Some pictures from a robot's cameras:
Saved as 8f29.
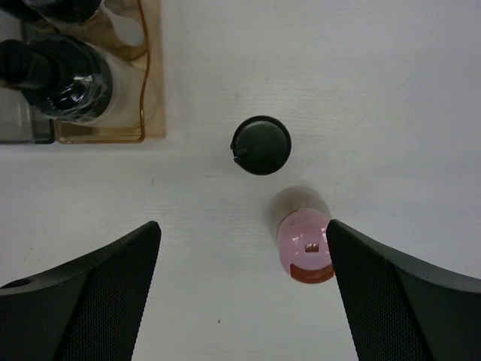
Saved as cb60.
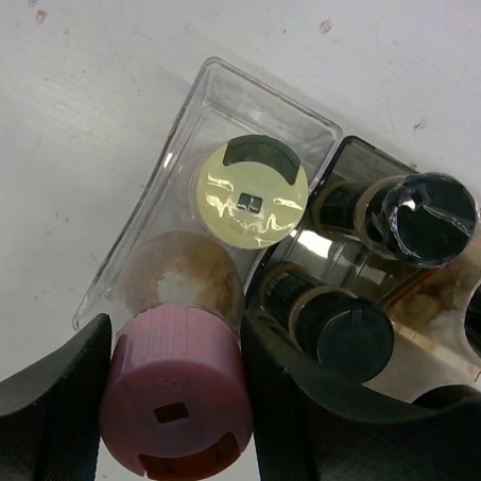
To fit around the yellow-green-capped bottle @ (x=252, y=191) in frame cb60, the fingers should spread 5 cm.
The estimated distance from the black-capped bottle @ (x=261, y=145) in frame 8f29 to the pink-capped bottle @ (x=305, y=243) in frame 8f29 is 8 cm.
